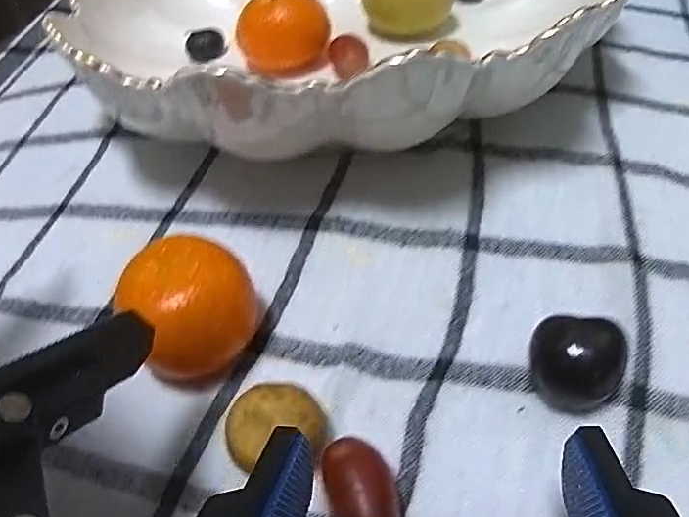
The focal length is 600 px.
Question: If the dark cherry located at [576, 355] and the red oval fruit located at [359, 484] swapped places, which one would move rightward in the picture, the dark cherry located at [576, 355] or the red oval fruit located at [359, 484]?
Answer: The red oval fruit.

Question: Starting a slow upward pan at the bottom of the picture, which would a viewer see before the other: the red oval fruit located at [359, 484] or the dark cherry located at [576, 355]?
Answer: The red oval fruit.

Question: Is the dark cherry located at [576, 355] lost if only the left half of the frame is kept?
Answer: Yes.

